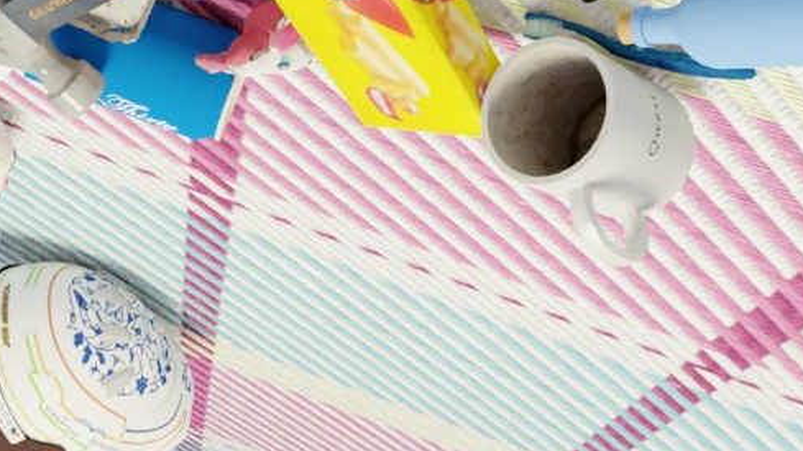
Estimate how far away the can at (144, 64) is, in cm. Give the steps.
Endpoints: (50, 35), (234, 101)
Actual size ≈ 13.1 cm
Apparent size = √((234 - 50)² + (101 - 35)²) = 195 px
Focal length ≈ 1510 px
Depth = focal length · actual size / apparent size = 1510 · 13.1 / 195 = 101.4 cm
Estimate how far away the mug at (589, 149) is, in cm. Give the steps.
Endpoints: (495, 71), (674, 196)
Actual size ≈ 12.2 cm
Apparent size = √((674 - 495)² + (196 - 71)²) = 218 px
Depth = focal length · actual size / apparent size = 1510 · 12.2 / 218 = 84.5 cm
